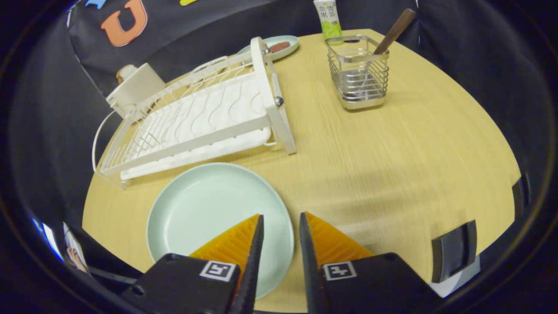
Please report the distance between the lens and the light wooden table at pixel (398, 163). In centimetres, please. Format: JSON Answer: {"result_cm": 19.5}
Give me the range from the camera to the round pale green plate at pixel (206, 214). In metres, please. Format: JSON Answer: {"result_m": 0.221}
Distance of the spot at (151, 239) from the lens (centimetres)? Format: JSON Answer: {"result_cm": 19.3}
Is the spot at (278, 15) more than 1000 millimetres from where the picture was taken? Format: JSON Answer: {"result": false}
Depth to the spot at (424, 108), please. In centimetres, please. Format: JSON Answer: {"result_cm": 22.9}
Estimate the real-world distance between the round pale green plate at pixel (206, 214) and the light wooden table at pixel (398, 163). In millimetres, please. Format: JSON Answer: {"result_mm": 261}
